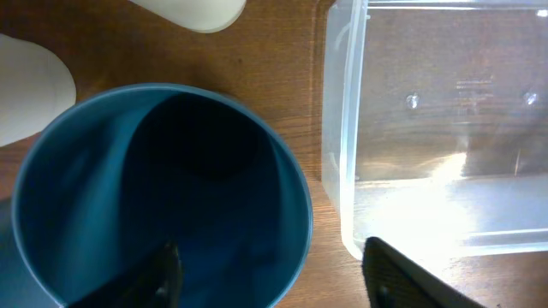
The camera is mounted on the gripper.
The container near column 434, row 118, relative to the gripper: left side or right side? Hmm, right.
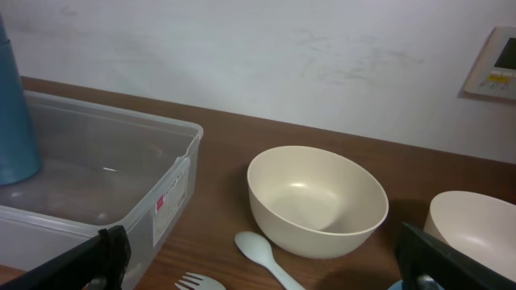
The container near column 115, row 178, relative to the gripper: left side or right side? Hmm, left.
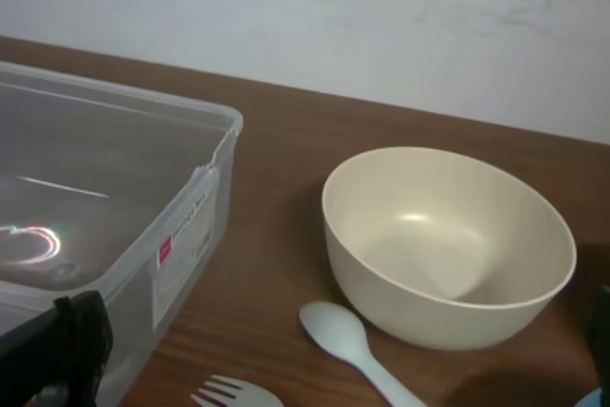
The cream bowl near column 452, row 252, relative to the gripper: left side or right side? Hmm, right.
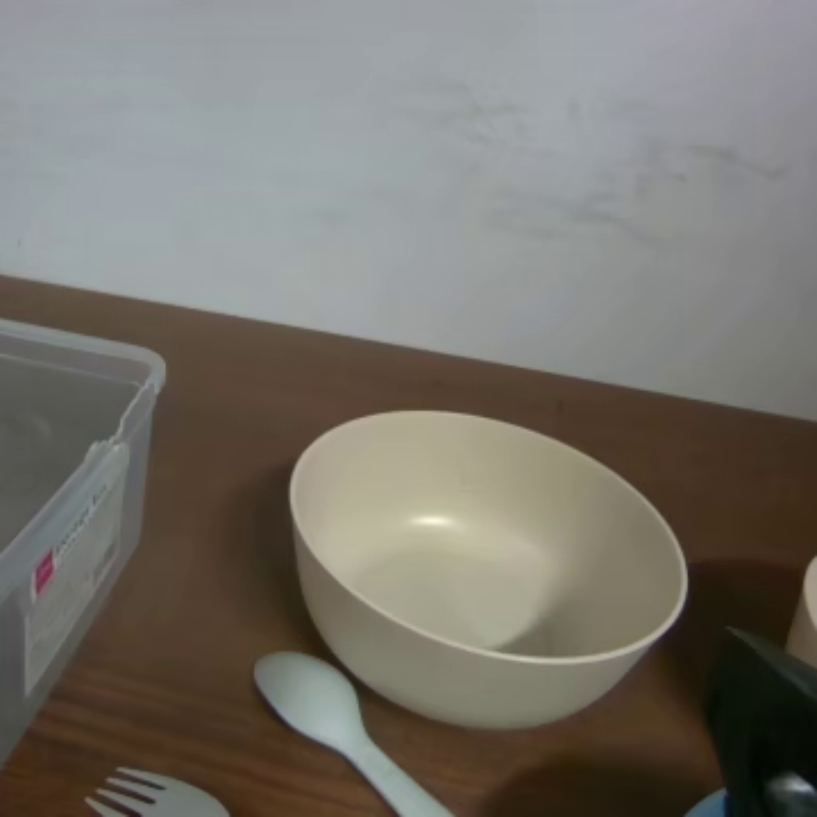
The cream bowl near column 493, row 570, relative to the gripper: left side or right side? Hmm, right.
